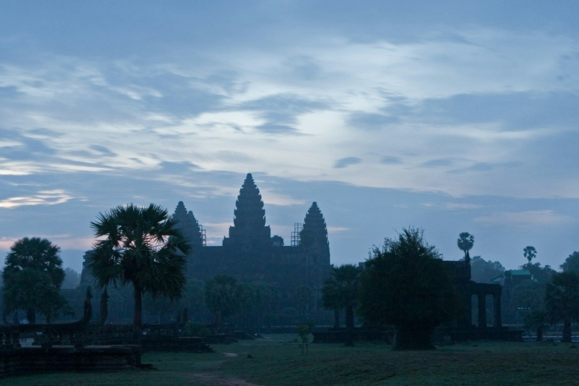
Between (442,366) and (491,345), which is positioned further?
(491,345)

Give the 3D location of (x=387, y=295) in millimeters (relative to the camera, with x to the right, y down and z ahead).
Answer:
(5500, 5753, 45615)

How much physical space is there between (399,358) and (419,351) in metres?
14.4

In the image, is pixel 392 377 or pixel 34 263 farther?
pixel 34 263

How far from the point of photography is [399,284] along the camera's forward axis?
45579mm

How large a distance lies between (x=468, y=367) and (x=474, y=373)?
3.78 feet

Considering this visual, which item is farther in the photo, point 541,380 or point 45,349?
point 45,349

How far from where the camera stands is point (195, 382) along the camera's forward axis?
2644cm

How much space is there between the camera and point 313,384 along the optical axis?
24.8m

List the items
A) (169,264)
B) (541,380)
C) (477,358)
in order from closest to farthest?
(541,380)
(477,358)
(169,264)

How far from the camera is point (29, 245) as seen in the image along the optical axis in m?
67.2

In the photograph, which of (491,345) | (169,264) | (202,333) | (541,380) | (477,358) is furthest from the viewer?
(202,333)

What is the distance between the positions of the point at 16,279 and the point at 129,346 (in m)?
33.5

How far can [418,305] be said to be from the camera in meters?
44.9

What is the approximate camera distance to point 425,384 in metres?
21.5

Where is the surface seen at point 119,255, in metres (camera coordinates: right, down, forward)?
(-9.11, 3.36, 42.74)

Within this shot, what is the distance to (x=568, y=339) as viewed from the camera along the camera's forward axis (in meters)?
76.2

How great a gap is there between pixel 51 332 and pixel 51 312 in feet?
93.5

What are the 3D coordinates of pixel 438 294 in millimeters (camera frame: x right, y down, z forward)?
(8242, 5655, 45244)

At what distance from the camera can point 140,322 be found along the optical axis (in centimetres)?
4531

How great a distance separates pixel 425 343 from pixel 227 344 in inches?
1348

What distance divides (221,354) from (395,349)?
41.2ft

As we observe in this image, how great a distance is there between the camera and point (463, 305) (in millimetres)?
47878
